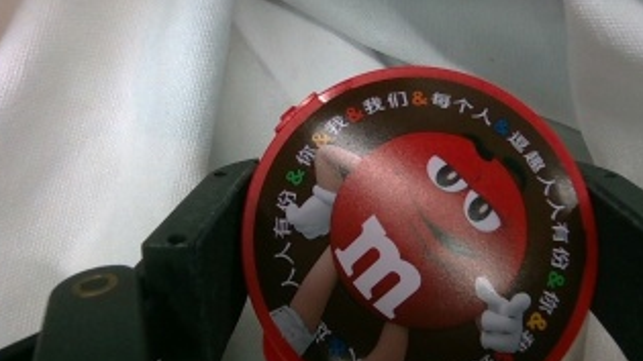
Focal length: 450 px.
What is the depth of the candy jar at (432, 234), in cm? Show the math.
True size ≈ 5.5 cm
Edges: (243, 234), (595, 234)
Apparent size = 595 - 243 = 352 px
Depth = focal length * true size / apparent size = 450 * 5.5 / 352 = 7.0 cm
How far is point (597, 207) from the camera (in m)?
0.076
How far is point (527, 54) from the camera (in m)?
0.135
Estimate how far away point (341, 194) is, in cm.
7.8
